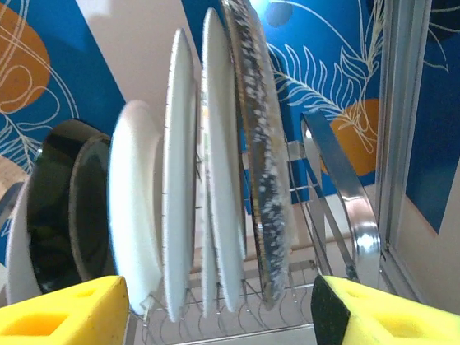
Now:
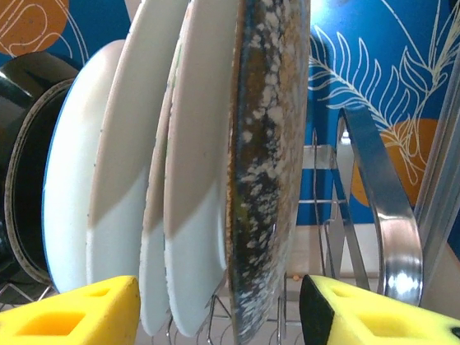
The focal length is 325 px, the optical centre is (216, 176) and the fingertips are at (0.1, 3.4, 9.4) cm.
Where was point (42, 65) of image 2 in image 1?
[71, 129]
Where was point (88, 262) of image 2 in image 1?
[166, 275]
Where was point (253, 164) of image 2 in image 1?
[267, 202]
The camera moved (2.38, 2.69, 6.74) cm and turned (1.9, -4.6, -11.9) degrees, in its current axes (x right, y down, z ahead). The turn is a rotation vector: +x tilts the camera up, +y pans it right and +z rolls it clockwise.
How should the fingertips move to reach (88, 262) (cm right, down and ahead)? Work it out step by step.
In image 1: (166, 275)
Lens distortion: small
Corrected for the turn = (166, 275) rotated by (-1.9, 4.6, 11.9) degrees = (172, 276)
Disparity in x = 172 - 88 = 84 px
Pixels from centre = 172 - 216 = -44 px
Depth = (focal length · move right - pixels from centre · move ahead) / disparity = (325 · 2.38 - (-44) · 6.74) / 84 = (773.5 - (-296.56)) / 84 = 1070.06 / 84 = 12.7 cm
Right of the camera = (x - centre x) · depth / focal length = (88 - 216) · 12.7 / 325 = -5.0 cm
Down from the camera = (y - centre y) · depth / focal length = (262 - 176) · 12.7 / 325 = 3.4 cm
Offset = (right, down, depth) - fingertips = (-5.0, 3.4, 12.7) - (0.1, 3.4, 9.4) = (-5.1, 0.0, 3.3) cm
Between the fingers? no
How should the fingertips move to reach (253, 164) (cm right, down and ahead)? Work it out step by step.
In image 1: (267, 202)
Lens distortion: small
Corrected for the turn = (267, 202) rotated by (-1.9, 4.6, 11.9) degrees = (286, 226)
Disparity in y = 226 - 164 = 62 px
Pixels from centre = 226 - 176 = 50 px
Depth = (focal length · move down - pixels from centre · move ahead) / disparity = (325 · 2.69 - 50 · 6.74) / 62 = (874.25 - 337) / 62 = 537.25 / 62 = 8.7 cm
Right of the camera = (x - centre x) · depth / focal length = (253 - 216) · 8.7 / 325 = 1.0 cm
Down from the camera = (y - centre y) · depth / focal length = (164 - 176) · 8.7 / 325 = -0.3 cm
Offset = (right, down, depth) - fingertips = (1.0, -0.3, 8.7) - (0.1, 3.4, 9.4) = (0.9, -3.7, -0.7) cm
Between the fingers? no
